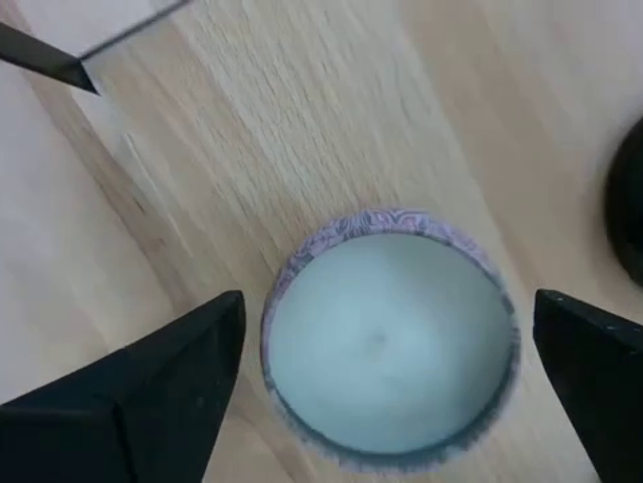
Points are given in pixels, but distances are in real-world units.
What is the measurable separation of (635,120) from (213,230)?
127mm

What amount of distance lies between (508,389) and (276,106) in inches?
3.77

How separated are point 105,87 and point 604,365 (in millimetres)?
142

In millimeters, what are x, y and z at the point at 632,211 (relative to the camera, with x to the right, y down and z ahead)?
(88, -9, 114)

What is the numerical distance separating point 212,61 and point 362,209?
0.196ft

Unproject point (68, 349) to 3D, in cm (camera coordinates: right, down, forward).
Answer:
(-10.5, 4.5, 19.0)

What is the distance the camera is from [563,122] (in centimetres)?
11.8

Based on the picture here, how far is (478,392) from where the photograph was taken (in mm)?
100

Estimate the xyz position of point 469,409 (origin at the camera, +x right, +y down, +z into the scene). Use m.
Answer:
(0.035, 0.040, 0.101)

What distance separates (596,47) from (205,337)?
0.417 feet

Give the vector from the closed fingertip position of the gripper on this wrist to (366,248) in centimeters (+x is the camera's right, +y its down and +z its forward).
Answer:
(-0.9, -1.6, -0.6)

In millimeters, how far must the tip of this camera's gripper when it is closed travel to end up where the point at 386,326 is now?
7

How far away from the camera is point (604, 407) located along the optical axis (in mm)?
77

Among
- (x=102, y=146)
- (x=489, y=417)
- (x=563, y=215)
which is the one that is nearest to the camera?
(x=489, y=417)

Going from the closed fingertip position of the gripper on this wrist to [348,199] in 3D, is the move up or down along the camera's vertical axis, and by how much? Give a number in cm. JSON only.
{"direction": "up", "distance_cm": 3.0}

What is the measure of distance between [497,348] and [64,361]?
177 mm

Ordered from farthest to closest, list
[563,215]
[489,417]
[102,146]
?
[102,146] > [563,215] > [489,417]

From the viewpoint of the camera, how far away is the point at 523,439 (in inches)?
5.24

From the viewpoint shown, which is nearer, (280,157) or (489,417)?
(489,417)

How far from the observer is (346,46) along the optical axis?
0.396 feet

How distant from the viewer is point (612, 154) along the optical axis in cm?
11.8

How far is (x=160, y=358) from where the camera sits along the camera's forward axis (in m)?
0.072

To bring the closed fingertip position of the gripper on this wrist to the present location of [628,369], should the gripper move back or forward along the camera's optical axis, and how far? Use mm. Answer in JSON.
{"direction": "back", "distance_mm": 38}

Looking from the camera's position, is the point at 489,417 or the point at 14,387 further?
the point at 14,387

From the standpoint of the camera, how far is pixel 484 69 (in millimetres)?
118

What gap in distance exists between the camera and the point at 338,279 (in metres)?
0.103

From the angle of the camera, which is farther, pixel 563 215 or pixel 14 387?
pixel 14 387
